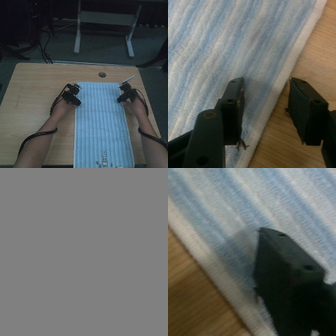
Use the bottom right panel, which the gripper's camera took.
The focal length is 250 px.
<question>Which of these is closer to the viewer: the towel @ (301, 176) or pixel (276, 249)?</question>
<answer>Pixel (276, 249)</answer>
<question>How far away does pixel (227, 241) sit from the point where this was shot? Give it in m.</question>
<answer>0.119 m</answer>
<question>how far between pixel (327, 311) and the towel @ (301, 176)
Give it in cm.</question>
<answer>7.7 cm</answer>
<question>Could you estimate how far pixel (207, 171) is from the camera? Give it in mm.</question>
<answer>118 mm</answer>
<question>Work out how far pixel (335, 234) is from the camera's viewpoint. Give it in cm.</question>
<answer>13.3 cm</answer>
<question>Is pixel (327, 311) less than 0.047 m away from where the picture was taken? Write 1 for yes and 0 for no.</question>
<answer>0</answer>
